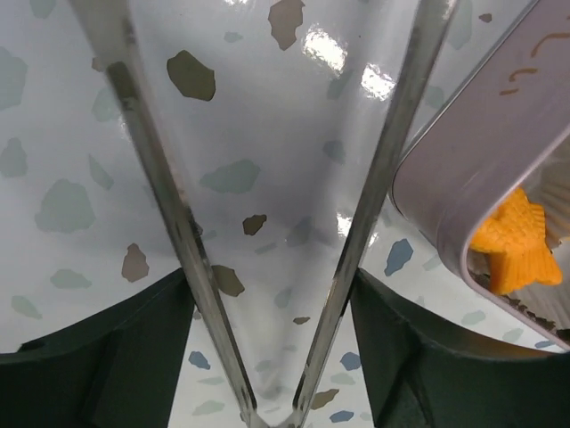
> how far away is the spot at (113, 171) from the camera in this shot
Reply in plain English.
13.8 centimetres from the camera.
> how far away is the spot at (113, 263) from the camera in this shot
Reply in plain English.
15.7 centimetres from the camera.
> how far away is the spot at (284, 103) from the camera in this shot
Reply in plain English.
13.4 centimetres from the camera.
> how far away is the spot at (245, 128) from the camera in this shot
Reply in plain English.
13.6 centimetres from the camera.
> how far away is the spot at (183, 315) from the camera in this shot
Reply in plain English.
13.2 centimetres from the camera.
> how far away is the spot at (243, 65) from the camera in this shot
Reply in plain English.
12.6 centimetres from the camera.
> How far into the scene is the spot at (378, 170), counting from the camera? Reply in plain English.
Somewhere near 14.7 centimetres.
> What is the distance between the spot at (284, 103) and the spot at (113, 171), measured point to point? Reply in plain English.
roughly 7.3 centimetres
